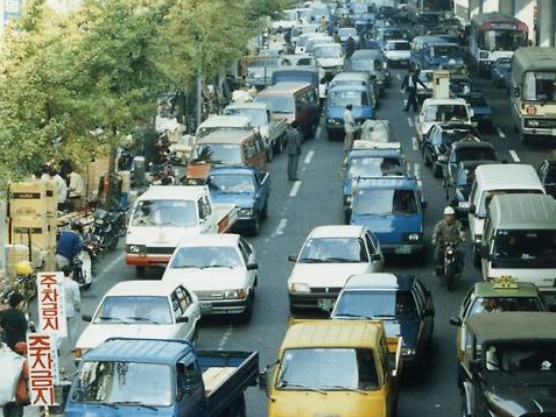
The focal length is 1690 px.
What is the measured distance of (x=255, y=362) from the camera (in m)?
24.0

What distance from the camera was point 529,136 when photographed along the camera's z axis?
180ft

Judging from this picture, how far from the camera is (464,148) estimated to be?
45.5 meters

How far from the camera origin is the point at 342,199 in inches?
1802

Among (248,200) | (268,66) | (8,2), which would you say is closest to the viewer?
(248,200)

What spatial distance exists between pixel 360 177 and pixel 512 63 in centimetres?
2380

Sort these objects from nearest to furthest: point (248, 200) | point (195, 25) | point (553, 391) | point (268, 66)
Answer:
point (553, 391), point (248, 200), point (195, 25), point (268, 66)

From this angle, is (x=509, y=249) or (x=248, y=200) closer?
(x=509, y=249)

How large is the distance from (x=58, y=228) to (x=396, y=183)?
759 cm

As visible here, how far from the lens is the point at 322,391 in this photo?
71.3ft

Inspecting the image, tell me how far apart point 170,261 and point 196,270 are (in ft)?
2.19

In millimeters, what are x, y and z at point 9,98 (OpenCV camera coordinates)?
(-5104, -2098, 32288)

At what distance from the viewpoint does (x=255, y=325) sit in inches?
1226

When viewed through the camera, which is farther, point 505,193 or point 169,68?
point 169,68

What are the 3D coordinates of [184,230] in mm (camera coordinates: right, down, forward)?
(-1940, 449, 35264)

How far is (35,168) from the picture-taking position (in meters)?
33.0

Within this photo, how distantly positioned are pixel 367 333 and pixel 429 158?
29.0 meters

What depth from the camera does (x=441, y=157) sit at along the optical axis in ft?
160

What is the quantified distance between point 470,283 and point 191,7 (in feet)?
89.2

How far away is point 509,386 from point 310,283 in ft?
33.1

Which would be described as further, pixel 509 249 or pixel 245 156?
pixel 245 156

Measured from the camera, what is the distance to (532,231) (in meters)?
31.2

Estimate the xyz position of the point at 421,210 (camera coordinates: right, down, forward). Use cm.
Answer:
(314, 4, 3705)
